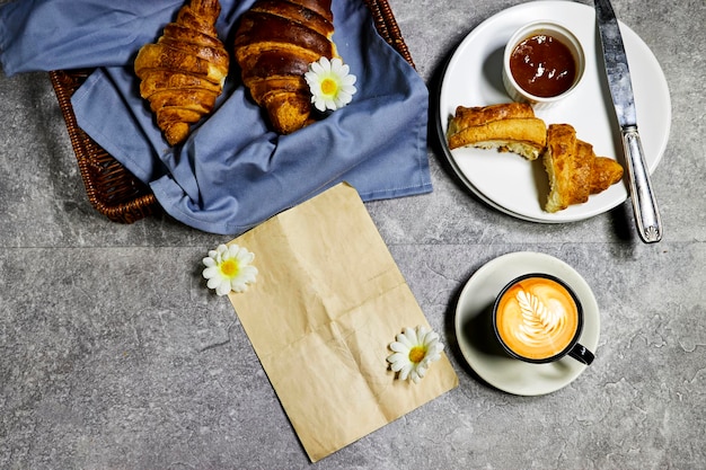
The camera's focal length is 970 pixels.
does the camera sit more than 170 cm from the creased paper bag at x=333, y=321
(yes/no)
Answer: no
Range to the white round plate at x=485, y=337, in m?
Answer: 1.012 m
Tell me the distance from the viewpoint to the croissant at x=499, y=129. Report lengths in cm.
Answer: 97.3 cm
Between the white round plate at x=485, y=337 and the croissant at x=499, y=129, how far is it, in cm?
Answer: 21.7 cm
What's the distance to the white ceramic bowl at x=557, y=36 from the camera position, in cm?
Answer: 99.4 cm
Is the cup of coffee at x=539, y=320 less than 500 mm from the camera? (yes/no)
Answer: no
